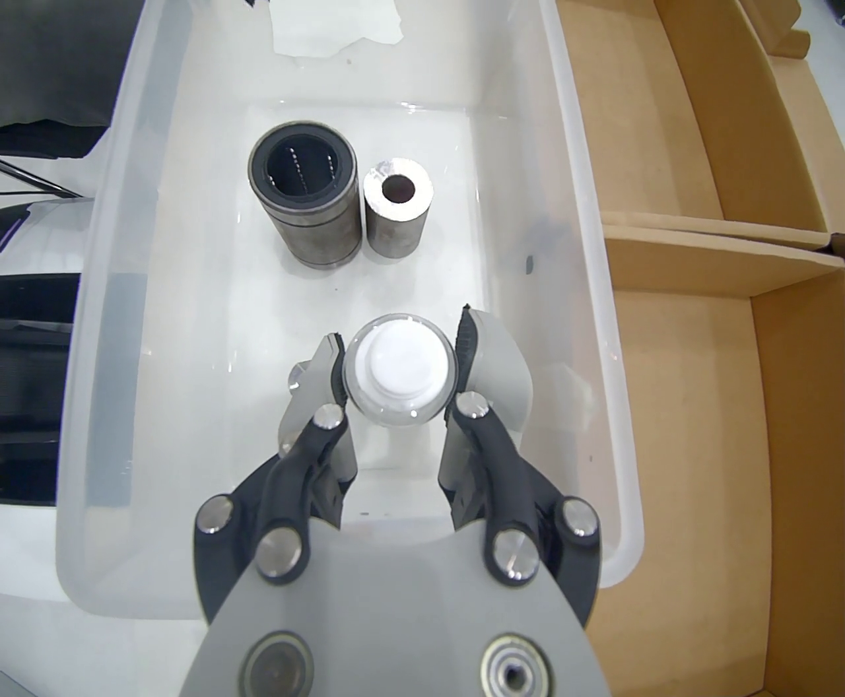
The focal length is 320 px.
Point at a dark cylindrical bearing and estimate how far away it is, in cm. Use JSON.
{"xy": [304, 167], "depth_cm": 17.3}
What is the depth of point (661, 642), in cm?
19.0
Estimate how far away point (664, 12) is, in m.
0.280
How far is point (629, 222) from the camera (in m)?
0.164
